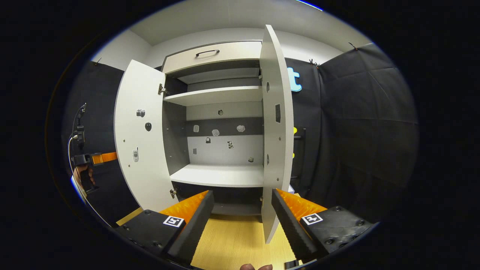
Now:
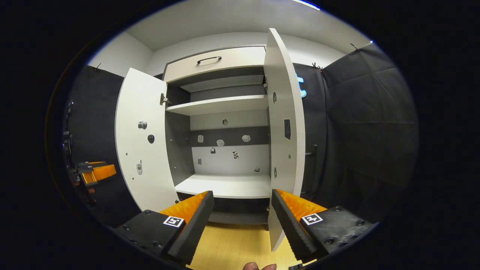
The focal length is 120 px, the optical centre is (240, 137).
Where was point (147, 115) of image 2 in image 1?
[145, 103]
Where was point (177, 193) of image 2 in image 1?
[172, 182]
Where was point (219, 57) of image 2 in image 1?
[217, 51]
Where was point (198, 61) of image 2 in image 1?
[197, 54]
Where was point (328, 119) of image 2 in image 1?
[323, 113]
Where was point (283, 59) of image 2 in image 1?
[275, 52]
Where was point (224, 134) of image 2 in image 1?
[219, 124]
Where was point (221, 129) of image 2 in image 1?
[216, 119]
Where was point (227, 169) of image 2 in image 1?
[222, 159]
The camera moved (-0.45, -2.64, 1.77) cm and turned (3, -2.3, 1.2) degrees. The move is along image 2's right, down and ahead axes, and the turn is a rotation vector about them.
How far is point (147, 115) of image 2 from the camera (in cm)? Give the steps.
Match in image 1: (145, 103)
Lens distortion: too large to triangulate
Depth ≈ 33.9 cm
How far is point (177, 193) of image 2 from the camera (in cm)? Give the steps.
Match in image 1: (172, 182)
Lens distortion: too large to triangulate
Depth ≈ 48.1 cm
